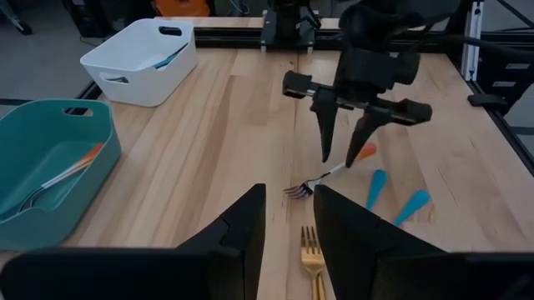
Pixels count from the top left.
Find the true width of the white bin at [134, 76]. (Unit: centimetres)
I'd estimate 21.5 centimetres.
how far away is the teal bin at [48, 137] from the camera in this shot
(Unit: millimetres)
The teal bin at [48, 137] sits about 411 millimetres away.
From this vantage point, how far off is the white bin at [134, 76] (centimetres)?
Estimated at 44.5 centimetres.
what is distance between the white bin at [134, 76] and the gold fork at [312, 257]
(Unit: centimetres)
39.3 centimetres or so.
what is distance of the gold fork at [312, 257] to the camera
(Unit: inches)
I'd estimate 11.3 inches.
